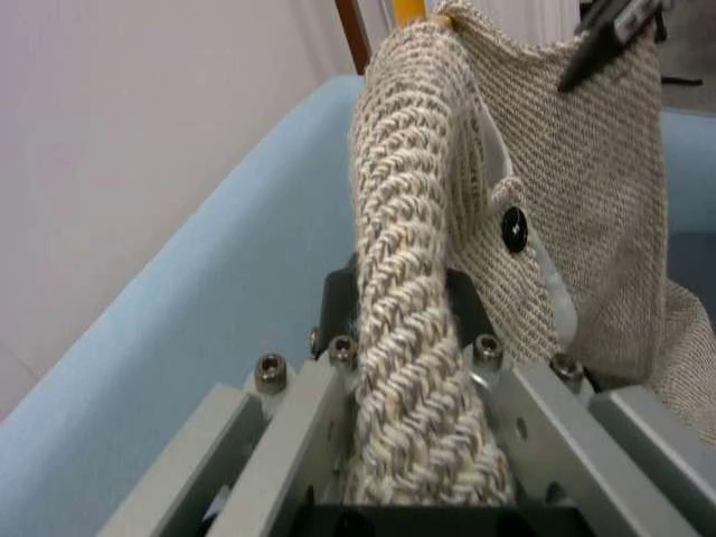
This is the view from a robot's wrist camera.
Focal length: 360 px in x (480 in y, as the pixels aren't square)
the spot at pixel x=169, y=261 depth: 49 centimetres
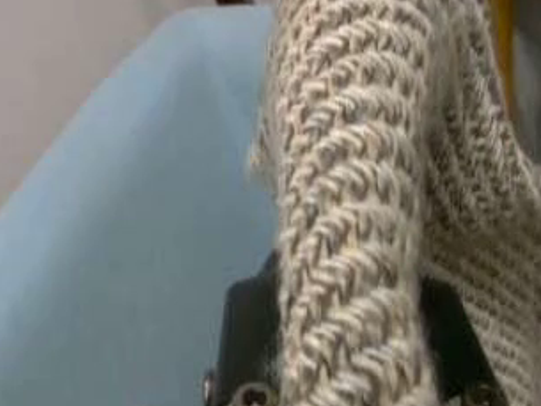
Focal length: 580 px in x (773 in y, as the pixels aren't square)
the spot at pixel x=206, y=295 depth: 60 centimetres
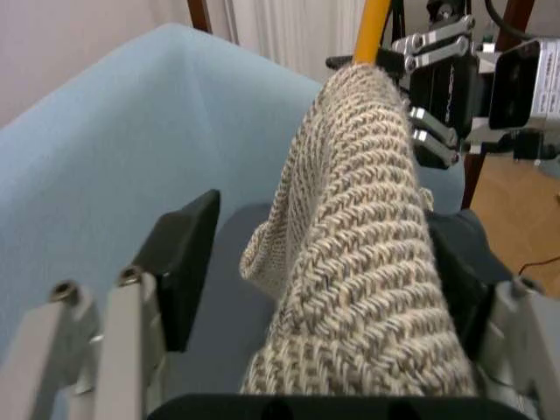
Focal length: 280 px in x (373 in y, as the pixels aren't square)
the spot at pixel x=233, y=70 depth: 61 centimetres
